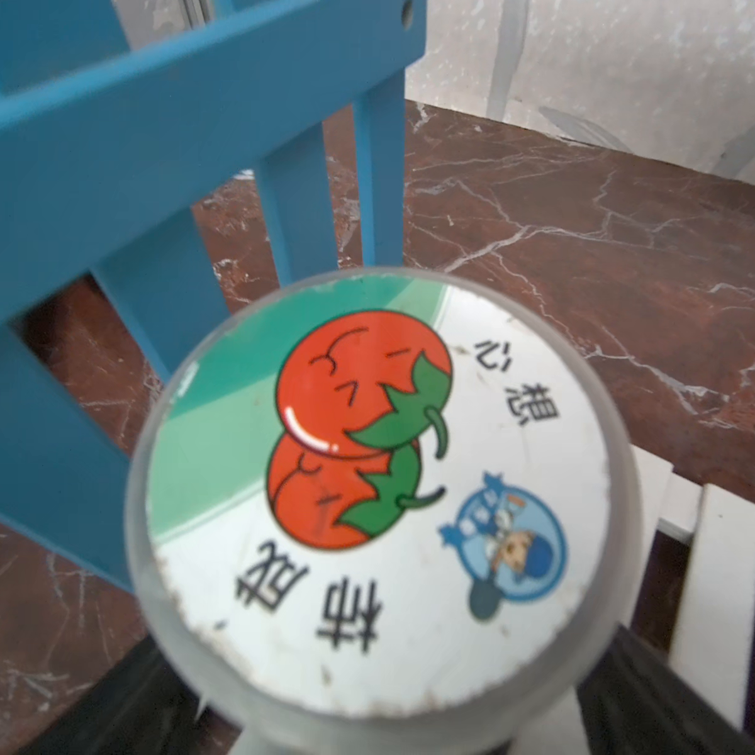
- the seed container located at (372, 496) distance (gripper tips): 4 centimeters.
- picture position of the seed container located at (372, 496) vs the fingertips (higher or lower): Higher.
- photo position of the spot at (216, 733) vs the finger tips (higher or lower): Lower.
